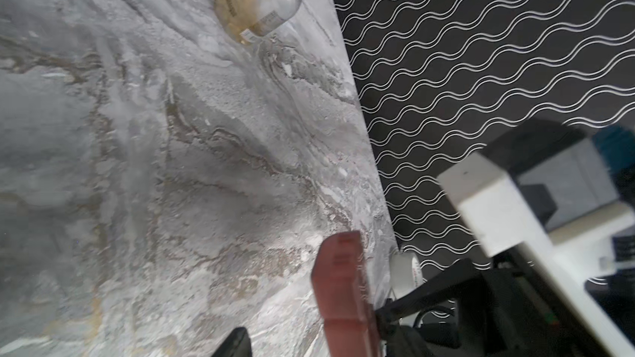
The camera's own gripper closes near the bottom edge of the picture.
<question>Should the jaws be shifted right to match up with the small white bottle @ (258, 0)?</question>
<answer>no</answer>
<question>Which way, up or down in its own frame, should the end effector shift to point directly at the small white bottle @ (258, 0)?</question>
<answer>Go up.</answer>
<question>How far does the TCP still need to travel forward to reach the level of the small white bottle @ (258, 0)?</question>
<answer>221 mm ahead.</answer>
